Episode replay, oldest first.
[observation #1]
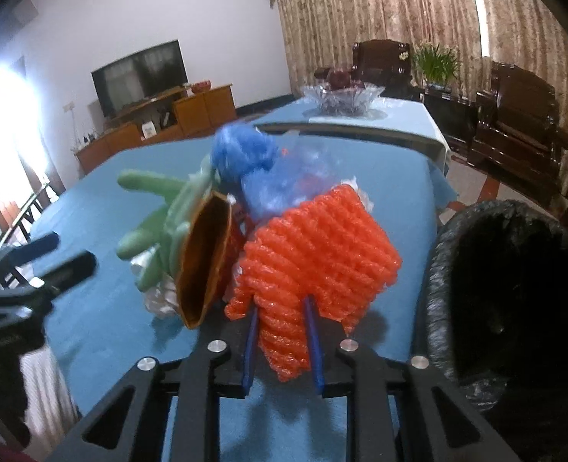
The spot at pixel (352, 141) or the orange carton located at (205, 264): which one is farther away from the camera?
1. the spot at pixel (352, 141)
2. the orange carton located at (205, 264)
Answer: 1
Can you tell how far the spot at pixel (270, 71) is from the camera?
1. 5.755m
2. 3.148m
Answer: 2
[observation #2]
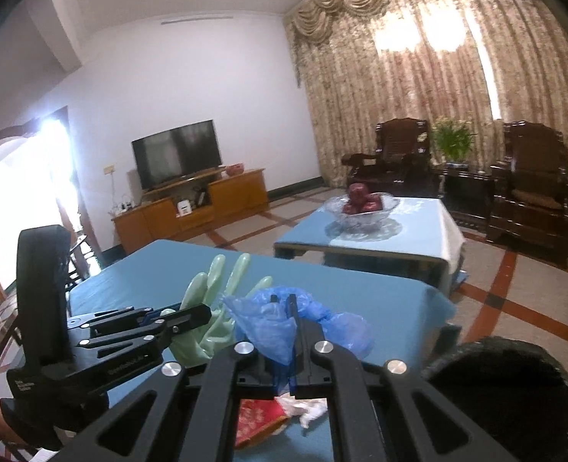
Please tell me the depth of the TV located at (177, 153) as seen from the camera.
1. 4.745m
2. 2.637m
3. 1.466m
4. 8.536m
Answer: 2
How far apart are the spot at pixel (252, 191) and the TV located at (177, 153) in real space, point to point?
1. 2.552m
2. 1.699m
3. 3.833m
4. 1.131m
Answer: 4
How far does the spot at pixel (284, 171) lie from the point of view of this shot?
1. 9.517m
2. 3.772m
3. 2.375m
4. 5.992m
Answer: 2
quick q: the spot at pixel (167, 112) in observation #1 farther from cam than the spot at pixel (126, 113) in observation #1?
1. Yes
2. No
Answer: 1
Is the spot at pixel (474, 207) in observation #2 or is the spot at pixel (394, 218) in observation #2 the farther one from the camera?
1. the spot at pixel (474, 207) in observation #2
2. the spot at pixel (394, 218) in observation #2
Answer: 1
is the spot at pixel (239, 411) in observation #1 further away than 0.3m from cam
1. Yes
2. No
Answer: 2
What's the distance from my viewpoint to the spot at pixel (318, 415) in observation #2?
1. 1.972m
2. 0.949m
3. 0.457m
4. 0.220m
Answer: 4
